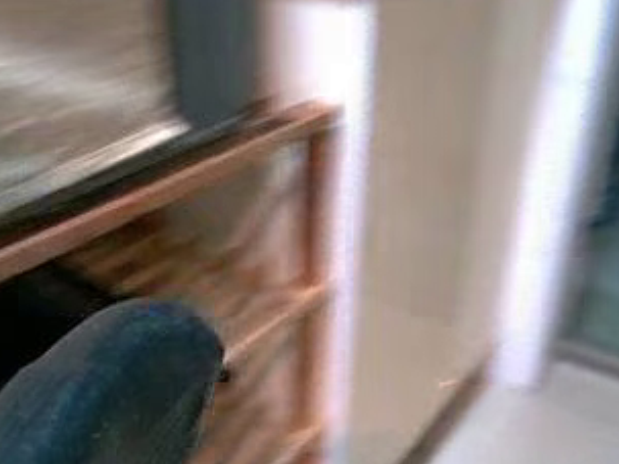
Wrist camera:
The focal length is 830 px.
Which is closest to the camera between the surface at column 150, row 184 and the surface at column 485, row 240?
The surface at column 150, row 184.
Estimate the camera's range to the surface at column 462, row 279.
1058 mm.
how far away is the surface at column 215, row 232 from the camera in this shot
852 mm.
What's the depth to the surface at column 172, row 197?
581 mm.
Tell me if the surface at column 254, row 287 is nearer to the camera than 400 mm.
No.
